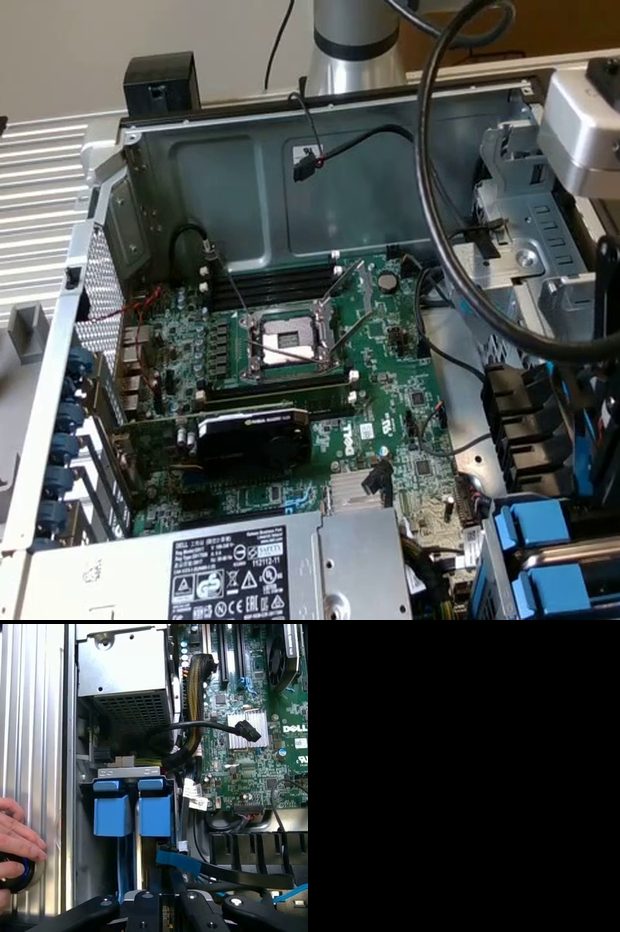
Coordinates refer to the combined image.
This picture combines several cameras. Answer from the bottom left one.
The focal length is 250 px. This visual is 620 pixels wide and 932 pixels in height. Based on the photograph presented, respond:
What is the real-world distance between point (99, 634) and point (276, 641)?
0.19 metres

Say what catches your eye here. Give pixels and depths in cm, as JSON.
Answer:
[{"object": "round black controller", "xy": [10, 884], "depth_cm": 29.7}, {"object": "black slotted bracket", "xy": [274, 848], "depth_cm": 21.8}, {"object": "disk", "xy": [124, 865], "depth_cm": 19.3}]

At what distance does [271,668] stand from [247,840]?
0.19m

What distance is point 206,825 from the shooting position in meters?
0.30

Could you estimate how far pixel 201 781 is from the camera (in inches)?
12.00

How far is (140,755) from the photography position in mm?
304

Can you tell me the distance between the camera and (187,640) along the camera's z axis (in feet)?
1.07

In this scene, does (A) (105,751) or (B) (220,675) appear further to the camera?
(B) (220,675)

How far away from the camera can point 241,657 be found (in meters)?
0.31

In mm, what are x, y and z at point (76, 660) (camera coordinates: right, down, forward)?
(-56, -85, 181)

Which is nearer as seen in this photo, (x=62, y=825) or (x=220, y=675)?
(x=62, y=825)

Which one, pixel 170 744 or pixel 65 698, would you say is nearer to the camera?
pixel 65 698

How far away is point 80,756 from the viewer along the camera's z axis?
0.598 feet

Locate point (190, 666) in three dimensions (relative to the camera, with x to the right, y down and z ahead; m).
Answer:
(0.034, -0.105, 0.240)

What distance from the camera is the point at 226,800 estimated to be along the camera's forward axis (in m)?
0.30

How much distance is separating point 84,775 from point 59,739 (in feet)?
0.65

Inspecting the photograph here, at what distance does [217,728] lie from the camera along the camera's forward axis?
0.23 metres

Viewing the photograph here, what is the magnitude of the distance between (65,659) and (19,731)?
0.24 meters
